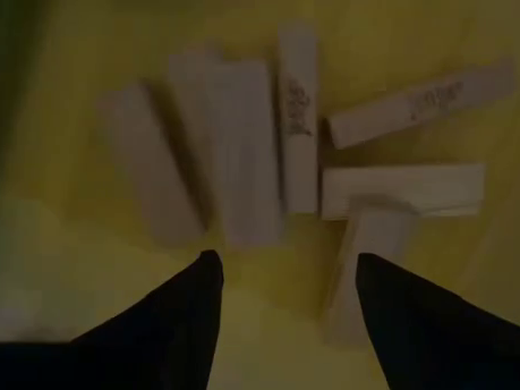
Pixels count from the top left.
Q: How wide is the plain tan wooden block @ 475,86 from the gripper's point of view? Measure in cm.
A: 1.5
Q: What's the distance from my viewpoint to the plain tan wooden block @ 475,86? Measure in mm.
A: 148
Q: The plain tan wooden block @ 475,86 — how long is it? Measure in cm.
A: 7.7
